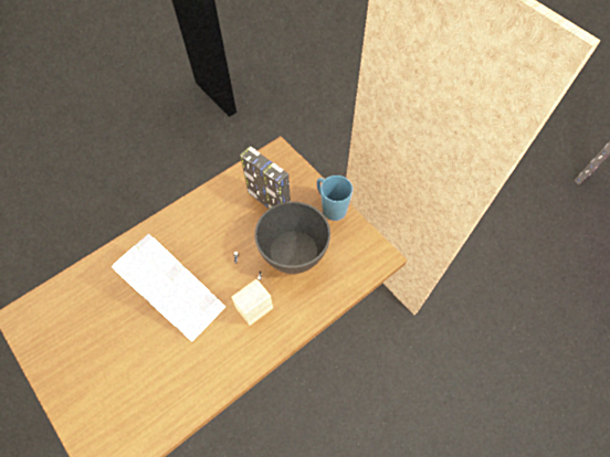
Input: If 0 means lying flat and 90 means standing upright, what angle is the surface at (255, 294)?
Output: Approximately 0 degrees.
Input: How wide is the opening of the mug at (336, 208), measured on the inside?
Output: Approximately 73mm.
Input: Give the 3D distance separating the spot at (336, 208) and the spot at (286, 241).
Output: Approximately 149mm.
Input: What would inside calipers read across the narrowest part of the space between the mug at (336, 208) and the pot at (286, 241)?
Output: Approximately 34mm.
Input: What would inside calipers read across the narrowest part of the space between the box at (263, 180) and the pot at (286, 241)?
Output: Approximately 12mm.
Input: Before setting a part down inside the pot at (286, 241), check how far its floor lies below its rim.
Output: Approximately 88mm.
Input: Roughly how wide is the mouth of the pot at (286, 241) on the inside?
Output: Approximately 165mm.
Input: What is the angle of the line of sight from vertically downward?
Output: Approximately 31 degrees.
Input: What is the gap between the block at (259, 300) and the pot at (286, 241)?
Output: Approximately 49mm.
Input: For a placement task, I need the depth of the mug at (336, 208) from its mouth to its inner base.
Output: Approximately 89mm.
